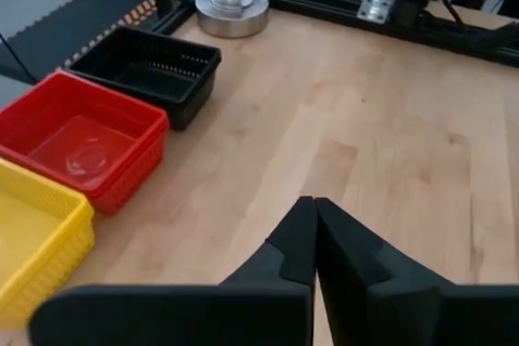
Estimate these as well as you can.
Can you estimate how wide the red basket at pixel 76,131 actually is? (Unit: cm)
around 15.3 centimetres
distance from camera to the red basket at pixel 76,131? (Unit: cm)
around 41.5 centimetres
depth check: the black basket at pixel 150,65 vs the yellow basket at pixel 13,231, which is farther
the black basket
